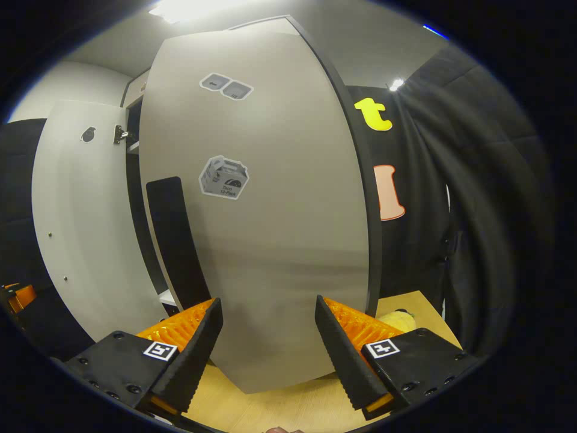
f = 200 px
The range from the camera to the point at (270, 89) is 20.4 cm.
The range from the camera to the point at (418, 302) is 61.1 cm.
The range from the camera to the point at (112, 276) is 25.7 cm.
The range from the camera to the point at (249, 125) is 21.1 cm.
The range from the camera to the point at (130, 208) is 35.2 cm.
